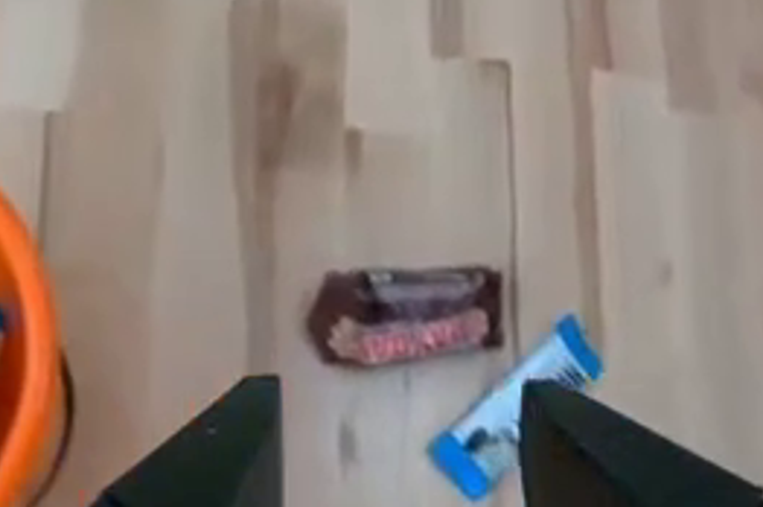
the dark brown candy bar width, estimated (mm): 42
